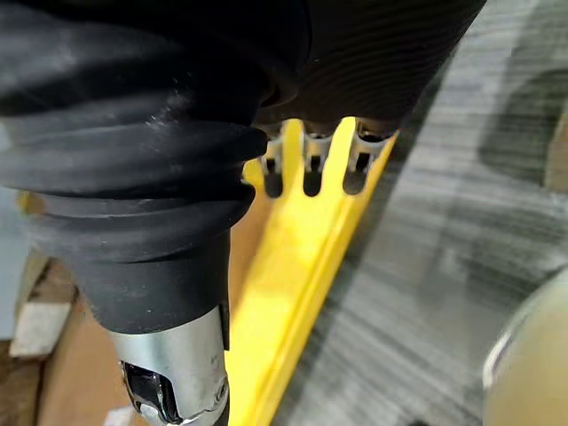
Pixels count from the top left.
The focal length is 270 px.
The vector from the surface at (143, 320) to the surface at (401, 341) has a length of 55.2 cm.
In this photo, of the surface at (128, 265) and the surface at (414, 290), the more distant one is the surface at (414, 290).
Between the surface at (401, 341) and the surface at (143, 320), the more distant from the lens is the surface at (401, 341).
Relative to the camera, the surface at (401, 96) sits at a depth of 8.3 cm.
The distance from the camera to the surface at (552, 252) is 41.2 cm.
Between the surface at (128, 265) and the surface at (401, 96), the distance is 9.0 cm.
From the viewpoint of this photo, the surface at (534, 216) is 43.3 cm away.
